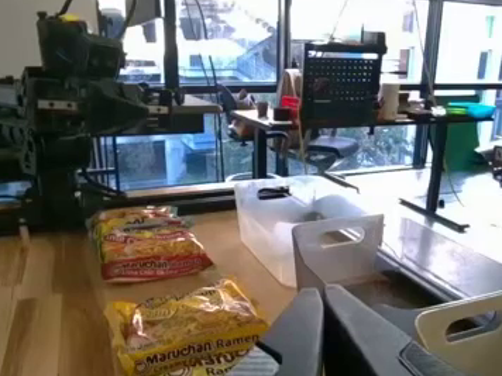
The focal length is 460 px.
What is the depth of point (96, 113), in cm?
52.9
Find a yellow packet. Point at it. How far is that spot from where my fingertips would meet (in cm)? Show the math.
Where the fingertips would meet: pixel (324, 306), depth ≈ 10.9 cm
Yellow packet: pixel (172, 330), depth ≈ 38.5 cm
Ahead = object depth − fingertip depth = 38.5 − 10.9 = 27.6 cm
Right of the fingertips ≈ -10.0 cm
Down from the fingertips ≈ 6.7 cm
Straight-line distance = √(ahead² + right² + down²) = √(27.6² + (-10.0)² + 6.7²) = 30.1 cm
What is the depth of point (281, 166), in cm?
355.0
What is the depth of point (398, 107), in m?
2.95
